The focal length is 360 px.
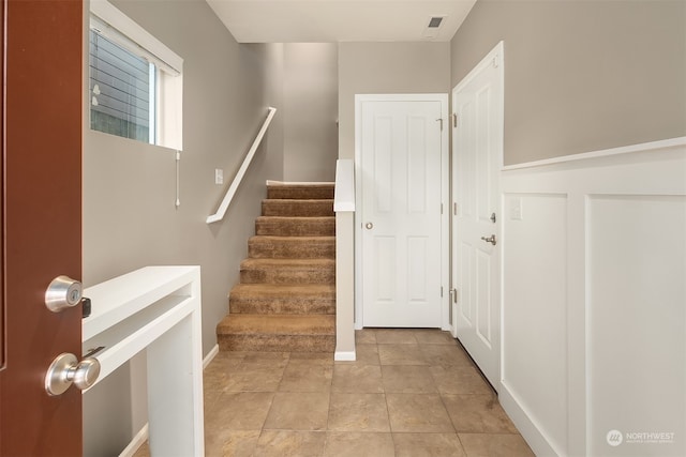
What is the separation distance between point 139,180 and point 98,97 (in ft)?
1.26

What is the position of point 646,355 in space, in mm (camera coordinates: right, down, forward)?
(873, 367, 1048)

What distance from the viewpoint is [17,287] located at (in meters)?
0.52

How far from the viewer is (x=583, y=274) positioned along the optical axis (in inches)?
51.4

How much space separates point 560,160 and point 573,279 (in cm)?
47

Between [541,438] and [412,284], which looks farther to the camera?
[412,284]

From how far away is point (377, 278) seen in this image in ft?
10.7

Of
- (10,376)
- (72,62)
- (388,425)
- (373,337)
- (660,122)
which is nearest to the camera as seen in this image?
(10,376)

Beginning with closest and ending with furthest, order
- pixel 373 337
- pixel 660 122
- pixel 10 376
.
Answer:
pixel 10 376 < pixel 660 122 < pixel 373 337

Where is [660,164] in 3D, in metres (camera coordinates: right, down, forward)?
(0.85, -0.17, 0.97)

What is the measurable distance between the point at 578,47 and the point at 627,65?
0.31 metres

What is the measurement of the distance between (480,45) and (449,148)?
916 millimetres

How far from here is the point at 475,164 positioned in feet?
8.34

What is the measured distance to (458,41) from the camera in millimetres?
2906

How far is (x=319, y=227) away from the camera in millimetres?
3771

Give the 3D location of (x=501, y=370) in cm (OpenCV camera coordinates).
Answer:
(89, 80, 205)

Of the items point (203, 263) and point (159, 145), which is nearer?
point (159, 145)

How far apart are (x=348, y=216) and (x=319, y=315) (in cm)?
91

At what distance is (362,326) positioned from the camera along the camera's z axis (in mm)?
3277

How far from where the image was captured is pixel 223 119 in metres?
2.88

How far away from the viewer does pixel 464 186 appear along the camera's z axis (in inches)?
111

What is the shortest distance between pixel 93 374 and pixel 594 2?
179 cm
